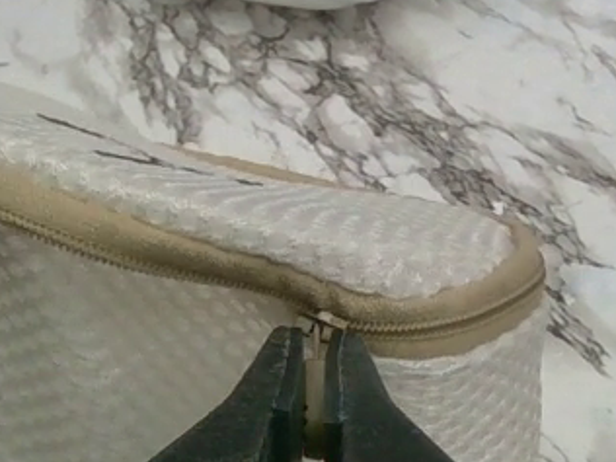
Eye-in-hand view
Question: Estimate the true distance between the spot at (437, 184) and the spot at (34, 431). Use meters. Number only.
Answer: 0.262

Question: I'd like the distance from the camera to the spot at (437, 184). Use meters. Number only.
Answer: 0.395

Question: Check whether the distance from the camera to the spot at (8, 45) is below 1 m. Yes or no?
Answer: Yes.

